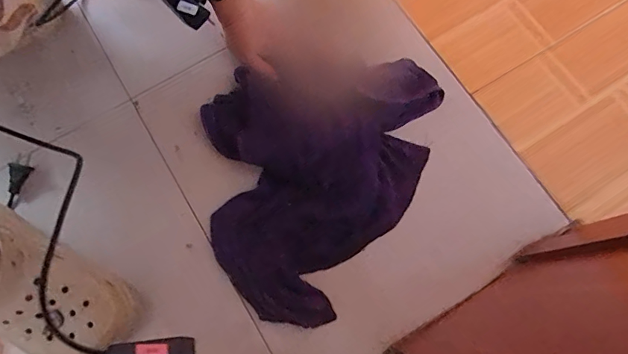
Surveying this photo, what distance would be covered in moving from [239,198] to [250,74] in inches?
6.49

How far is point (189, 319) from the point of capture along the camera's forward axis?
20.66 inches

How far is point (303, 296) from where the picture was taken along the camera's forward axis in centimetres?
51.6

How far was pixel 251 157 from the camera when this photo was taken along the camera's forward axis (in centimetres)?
55.4

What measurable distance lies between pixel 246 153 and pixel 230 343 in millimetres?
229

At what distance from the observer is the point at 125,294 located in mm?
512

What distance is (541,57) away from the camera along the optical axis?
24.50 inches

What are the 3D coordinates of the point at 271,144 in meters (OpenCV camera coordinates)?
(-0.054, -0.041, 0.550)

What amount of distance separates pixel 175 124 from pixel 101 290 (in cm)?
22.9

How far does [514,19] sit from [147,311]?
63.9 centimetres

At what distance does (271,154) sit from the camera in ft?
1.798

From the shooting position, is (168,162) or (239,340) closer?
(239,340)

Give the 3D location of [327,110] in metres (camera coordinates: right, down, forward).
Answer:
(0.018, -0.084, 0.558)

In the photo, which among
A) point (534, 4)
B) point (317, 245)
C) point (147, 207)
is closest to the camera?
point (317, 245)

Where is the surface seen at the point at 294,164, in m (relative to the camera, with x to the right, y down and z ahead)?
(-0.024, -0.015, 0.537)

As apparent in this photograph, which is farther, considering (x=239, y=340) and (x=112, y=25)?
(x=112, y=25)

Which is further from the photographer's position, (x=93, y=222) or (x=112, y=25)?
(x=112, y=25)

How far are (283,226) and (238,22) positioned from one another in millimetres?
276

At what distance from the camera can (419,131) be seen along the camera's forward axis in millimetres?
590

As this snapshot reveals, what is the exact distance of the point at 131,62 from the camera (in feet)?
2.041

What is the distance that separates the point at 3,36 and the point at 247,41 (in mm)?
325

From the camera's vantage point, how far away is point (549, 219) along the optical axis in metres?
0.567

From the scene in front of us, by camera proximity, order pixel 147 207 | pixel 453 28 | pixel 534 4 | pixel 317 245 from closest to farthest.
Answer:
pixel 317 245
pixel 147 207
pixel 453 28
pixel 534 4
